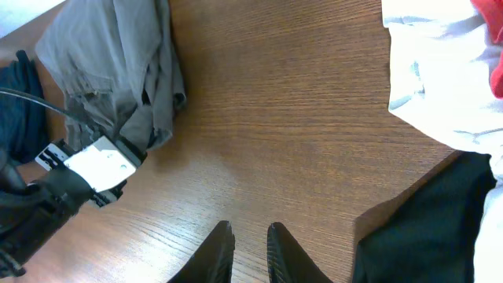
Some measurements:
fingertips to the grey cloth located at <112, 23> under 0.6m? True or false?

True.

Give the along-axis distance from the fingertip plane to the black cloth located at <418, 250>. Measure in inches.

Roughly 2.7in.

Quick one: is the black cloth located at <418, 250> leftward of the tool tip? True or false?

False.

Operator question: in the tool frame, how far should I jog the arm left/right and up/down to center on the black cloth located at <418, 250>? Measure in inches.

Right: 5.1in, then down: 3.3in.

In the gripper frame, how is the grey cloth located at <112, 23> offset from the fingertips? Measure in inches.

Left: 6.9in, then up: 2.9in, then forward: 11.1in.

